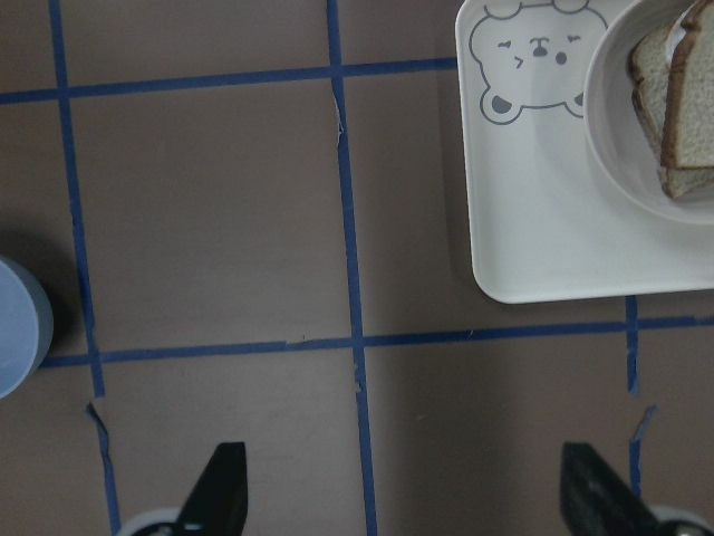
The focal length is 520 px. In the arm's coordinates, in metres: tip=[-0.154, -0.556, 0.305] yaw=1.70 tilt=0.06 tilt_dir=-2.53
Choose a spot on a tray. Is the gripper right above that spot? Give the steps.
Tray: at (524, 222)
Going straight down, the gripper lands at: (386, 313)
Gap right in the picture: about 0.123 m
Gap up in the picture: about 0.079 m
Picture right, in the arm's axes = (cos(yaw), sin(yaw)) = (cos(1.70), sin(1.70)) = (-0.129, 0.992)
Picture up, in the arm's axes = (-sin(yaw), cos(yaw)) = (-0.992, -0.129)
Move = gap right * picture right + gap up * picture up = 0.123 * (-0.129, 0.992) + 0.079 * (-0.992, -0.129) = (-0.094, 0.112) m
Goal = tip + move = (-0.154, -0.556) + (-0.094, 0.112) = (-0.248, -0.444) m
Distance to move = sqrt((-0.094)^2 + 0.112^2) = 0.146 m
Lined up (within 0.02 m)? 0.146 >= 0.02, so no
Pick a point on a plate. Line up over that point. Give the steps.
Plate: at (607, 156)
Going straight down, the gripper lands at: (386, 313)
Gap right in the picture: about 0.191 m
Gap up in the picture: about 0.133 m
Picture right, in the arm's axes = (cos(yaw), sin(yaw)) = (cos(1.70), sin(1.70)) = (-0.129, 0.992)
Picture up, in the arm's axes = (-sin(yaw), cos(yaw)) = (-0.992, -0.129)
Move = gap right * picture right + gap up * picture up = 0.191 * (-0.129, 0.992) + 0.133 * (-0.992, -0.129) = (-0.157, 0.172) m
Goal = tip + move = (-0.154, -0.556) + (-0.157, 0.172) = (-0.311, -0.384) m
Distance to move = sqrt((-0.157)^2 + 0.172^2) = 0.233 m
Lined up before the move (within 0.02 m)? 0.233 >= 0.02, so no
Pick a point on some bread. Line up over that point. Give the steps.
Bread: at (687, 102)
Going straight down, the gripper lands at: (386, 313)
Gap right in the picture: about 0.216 m
Gap up in the picture: about 0.159 m
Picture right, in the arm's axes = (cos(yaw), sin(yaw)) = (cos(1.70), sin(1.70)) = (-0.129, 0.992)
Picture up, in the arm's axes = (-sin(yaw), cos(yaw)) = (-0.992, -0.129)
Move = gap right * picture right + gap up * picture up = 0.216 * (-0.129, 0.992) + 0.159 * (-0.992, -0.129) = (-0.186, 0.194) m
Goal = tip + move = (-0.154, -0.556) + (-0.186, 0.194) = (-0.340, -0.362) m
Distance to move = sqrt((-0.186)^2 + 0.194^2) = 0.269 m
Lined up before the move (within 0.02 m)? 0.269 >= 0.02, so no
